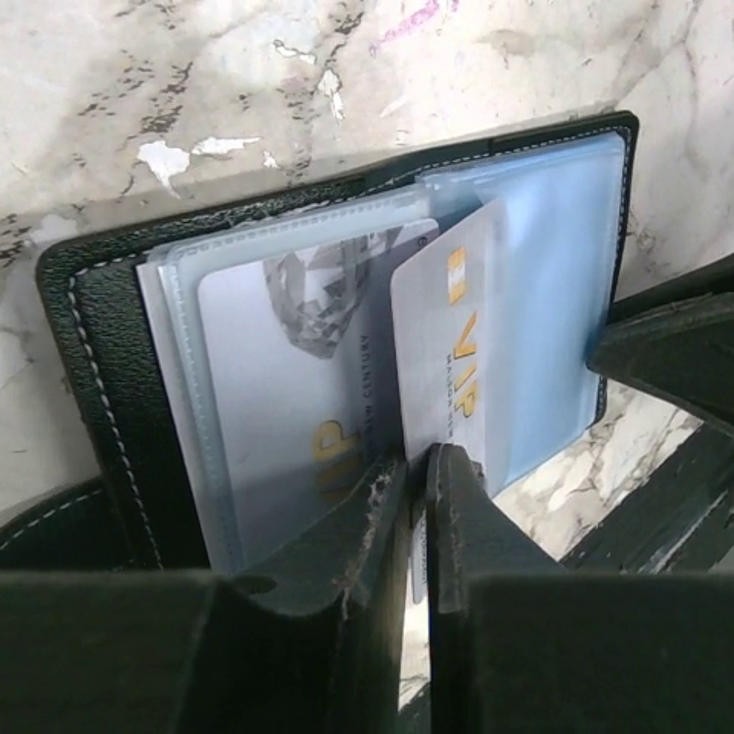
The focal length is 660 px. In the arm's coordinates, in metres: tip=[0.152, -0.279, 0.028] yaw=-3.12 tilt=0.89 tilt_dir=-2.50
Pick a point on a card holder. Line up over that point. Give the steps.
Card holder: pixel (87, 282)
Spot straight below the gripper: (423, 457)
Offset right in the picture: about -0.058 m
Offset up in the picture: about 0.049 m
Picture right, in the arm's axes = (cos(yaw), sin(yaw)) = (cos(-3.12), sin(-3.12)) = (-1.000, -0.022)
Picture up, in the arm's axes = (-sin(yaw), cos(yaw)) = (0.022, -1.000)
Move = offset right * picture right + offset up * picture up = -0.058 * (-1.000, -0.022) + 0.049 * (0.022, -1.000) = (0.059, -0.048) m
New position = tip + move = (0.152, -0.279) + (0.059, -0.048) = (0.211, -0.327) m
Distance to move = sqrt(0.059^2 + (-0.048)^2) = 0.076 m
Lined up before moving (within 0.02 m)? 0.076 >= 0.02, so no
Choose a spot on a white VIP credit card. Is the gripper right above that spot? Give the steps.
White VIP credit card: pixel (295, 309)
Spot straight below the gripper: (423, 457)
Offset right in the picture: about -0.025 m
Offset up in the picture: about 0.039 m
Picture right, in the arm's axes = (cos(yaw), sin(yaw)) = (cos(-3.12), sin(-3.12)) = (-1.000, -0.022)
Picture up, in the arm's axes = (-sin(yaw), cos(yaw)) = (0.022, -1.000)
Move = offset right * picture right + offset up * picture up = -0.025 * (-1.000, -0.022) + 0.039 * (0.022, -1.000) = (0.026, -0.038) m
New position = tip + move = (0.152, -0.279) + (0.026, -0.038) = (0.178, -0.317) m
Distance to move = sqrt(0.026^2 + (-0.038)^2) = 0.046 m
Lined up (within 0.02 m)? 0.046 >= 0.02, so no
